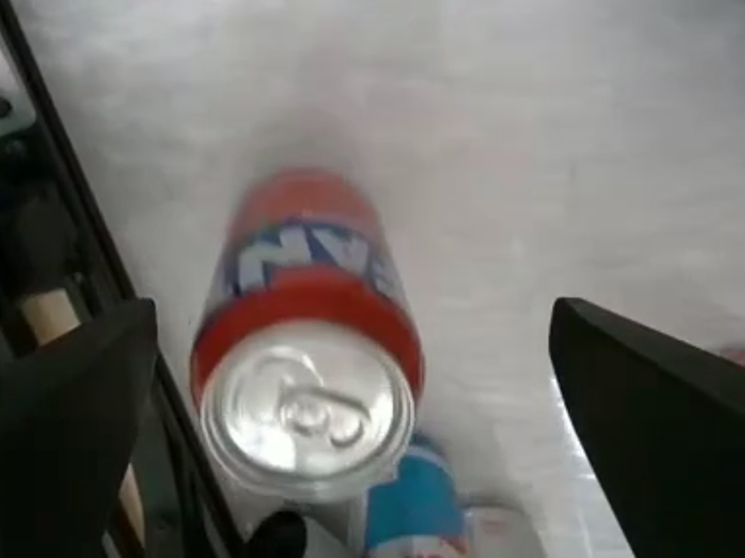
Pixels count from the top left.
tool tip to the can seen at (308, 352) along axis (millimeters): 35
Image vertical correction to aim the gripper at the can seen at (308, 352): down
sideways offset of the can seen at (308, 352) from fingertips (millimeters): left 6
